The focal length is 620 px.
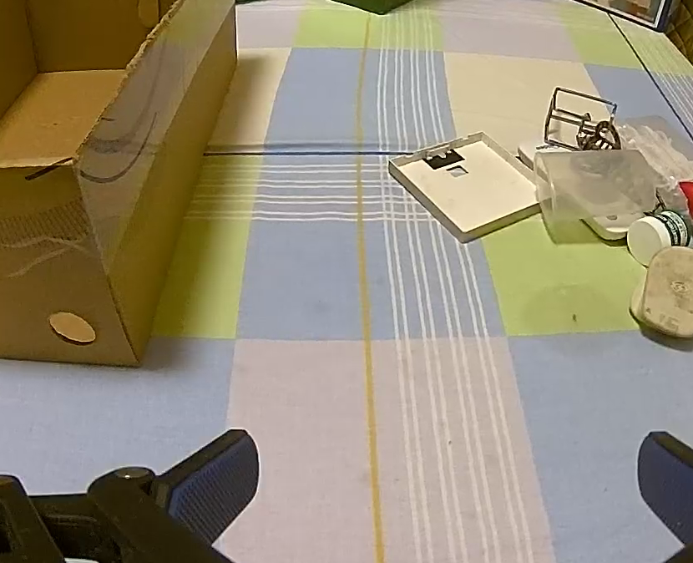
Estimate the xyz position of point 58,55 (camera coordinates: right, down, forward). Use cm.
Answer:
(-28.4, -21.3, 52.9)

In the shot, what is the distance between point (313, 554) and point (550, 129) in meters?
0.386

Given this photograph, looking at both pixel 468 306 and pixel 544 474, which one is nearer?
pixel 544 474

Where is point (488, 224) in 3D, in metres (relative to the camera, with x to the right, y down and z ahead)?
(0.090, -0.037, 0.390)

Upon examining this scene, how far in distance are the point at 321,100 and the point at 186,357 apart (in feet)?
0.889

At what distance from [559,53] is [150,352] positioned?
19.70 inches

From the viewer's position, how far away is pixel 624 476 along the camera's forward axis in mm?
271

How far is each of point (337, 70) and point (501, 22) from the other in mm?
222

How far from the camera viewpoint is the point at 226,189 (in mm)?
423

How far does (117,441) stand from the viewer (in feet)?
0.938

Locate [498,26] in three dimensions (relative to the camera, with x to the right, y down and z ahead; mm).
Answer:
(160, -282, 631)

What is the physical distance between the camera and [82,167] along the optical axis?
0.231 m

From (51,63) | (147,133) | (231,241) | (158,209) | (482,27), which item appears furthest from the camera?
(482,27)

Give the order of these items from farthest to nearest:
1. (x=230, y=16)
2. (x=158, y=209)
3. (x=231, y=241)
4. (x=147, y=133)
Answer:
(x=230, y=16) → (x=231, y=241) → (x=158, y=209) → (x=147, y=133)

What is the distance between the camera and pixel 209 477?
110mm

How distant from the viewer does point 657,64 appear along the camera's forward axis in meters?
0.594

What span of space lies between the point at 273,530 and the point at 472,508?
0.293 ft

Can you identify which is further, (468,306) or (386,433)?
(468,306)

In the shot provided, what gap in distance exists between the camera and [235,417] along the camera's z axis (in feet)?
0.977

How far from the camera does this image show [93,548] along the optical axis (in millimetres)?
87

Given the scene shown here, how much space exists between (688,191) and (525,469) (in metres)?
0.243

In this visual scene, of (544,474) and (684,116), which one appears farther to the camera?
(684,116)

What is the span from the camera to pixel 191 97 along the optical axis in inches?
15.56
